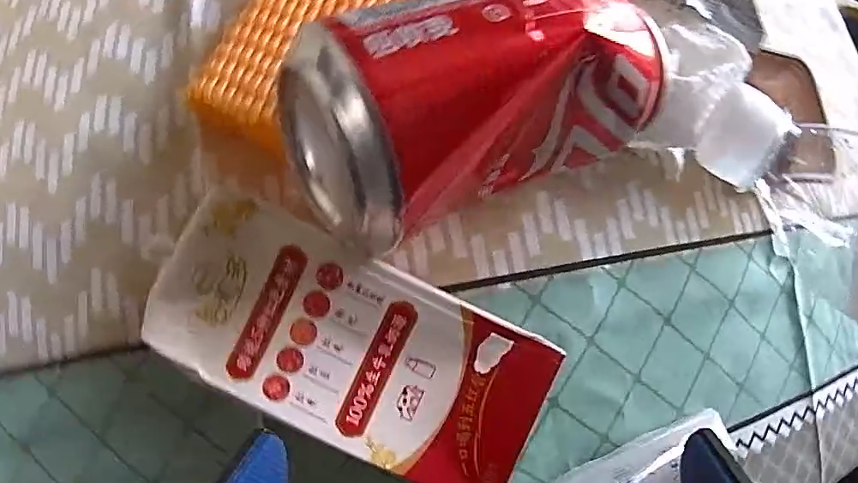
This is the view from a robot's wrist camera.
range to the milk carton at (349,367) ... 14.0 cm
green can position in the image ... not visible
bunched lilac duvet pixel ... not in the image
